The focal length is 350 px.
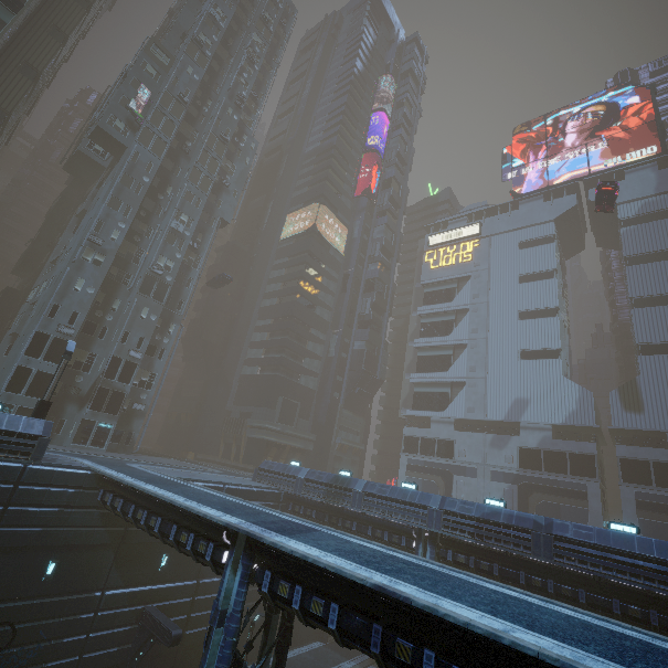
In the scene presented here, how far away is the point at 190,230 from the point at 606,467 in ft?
288

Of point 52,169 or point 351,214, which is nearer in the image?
point 351,214

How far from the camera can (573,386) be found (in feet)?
139

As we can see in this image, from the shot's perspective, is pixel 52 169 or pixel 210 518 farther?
pixel 52 169

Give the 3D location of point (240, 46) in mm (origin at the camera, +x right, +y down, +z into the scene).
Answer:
(-13684, -41972, 51314)

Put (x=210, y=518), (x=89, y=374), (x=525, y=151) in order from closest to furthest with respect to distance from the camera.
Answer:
(x=210, y=518)
(x=89, y=374)
(x=525, y=151)

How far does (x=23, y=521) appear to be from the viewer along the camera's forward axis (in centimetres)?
1779

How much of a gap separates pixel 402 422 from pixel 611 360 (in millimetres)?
49698

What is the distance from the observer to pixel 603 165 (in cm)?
5052

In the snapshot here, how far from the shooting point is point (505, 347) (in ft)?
162

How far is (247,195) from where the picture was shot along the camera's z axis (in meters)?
75.2

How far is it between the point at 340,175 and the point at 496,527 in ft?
208

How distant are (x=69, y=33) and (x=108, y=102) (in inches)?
275

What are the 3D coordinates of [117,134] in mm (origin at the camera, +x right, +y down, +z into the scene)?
(-22771, -21074, 37400)

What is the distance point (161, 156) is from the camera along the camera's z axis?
3941 centimetres

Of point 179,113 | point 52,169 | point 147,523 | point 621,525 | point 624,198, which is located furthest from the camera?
point 52,169

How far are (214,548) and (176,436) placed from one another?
4576 cm

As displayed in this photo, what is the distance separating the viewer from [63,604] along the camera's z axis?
1872 cm

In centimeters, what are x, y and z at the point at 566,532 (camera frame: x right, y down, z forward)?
(1218, 1037, 1836)

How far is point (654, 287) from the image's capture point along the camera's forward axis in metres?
41.2

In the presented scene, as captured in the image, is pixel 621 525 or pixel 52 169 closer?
pixel 621 525

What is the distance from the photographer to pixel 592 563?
17342mm

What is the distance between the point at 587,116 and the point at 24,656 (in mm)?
83640
